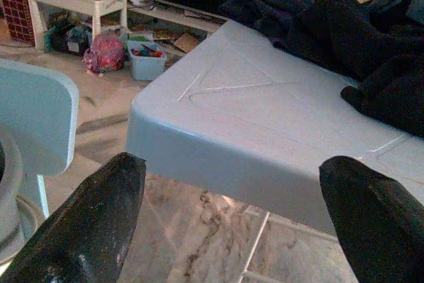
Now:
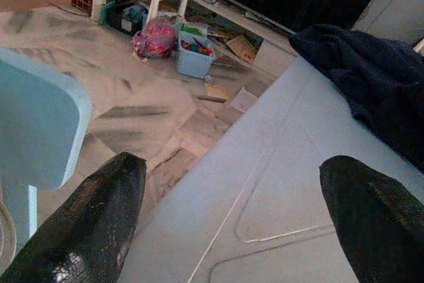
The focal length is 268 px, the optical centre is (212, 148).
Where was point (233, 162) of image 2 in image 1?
[191, 64]
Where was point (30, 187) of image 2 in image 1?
[38, 176]
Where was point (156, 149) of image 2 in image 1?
hidden
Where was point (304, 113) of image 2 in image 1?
[235, 45]
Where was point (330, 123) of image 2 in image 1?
[254, 49]
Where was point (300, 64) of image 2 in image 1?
[230, 23]
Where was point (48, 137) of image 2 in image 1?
[47, 125]
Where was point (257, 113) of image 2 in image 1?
[202, 46]
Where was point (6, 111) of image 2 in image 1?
[8, 111]
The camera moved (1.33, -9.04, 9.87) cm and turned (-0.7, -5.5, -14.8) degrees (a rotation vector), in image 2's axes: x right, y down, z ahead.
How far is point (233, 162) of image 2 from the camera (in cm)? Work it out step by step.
Match in image 1: (191, 64)
Lens distortion: small
Without the rotation = (191, 64) rotated by (0.7, 5.5, 14.8) degrees = (239, 61)
Disparity in y = 61 - 162 = -101 px
Pixels from centre = 61 - 148 = -87 px
Depth = (focal length × move down - pixels from centre × move ahead) / disparity = (268 × (-9.04) - (-87) × 9.87) / (-101) = (-2422.72 - (-858.69)) / (-101) = -1564.03 / (-101) = 15.5 cm
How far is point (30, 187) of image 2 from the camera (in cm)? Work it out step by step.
Match in image 1: (38, 176)
Lens distortion: small
Without the rotation = (38, 176) rotated by (0.7, 5.5, 14.8) degrees = (71, 132)
Disparity in y = 132 - 187 = -55 px
Pixels from centre = 132 - 148 = -16 px
Depth = (focal length × move down - pixels from centre × move ahead) / disparity = (268 × (-9.04) - (-16) × 9.87) / (-55) = (-2422.72 - (-157.92)) / (-55) = -2264.8 / (-55) = 41.2 cm
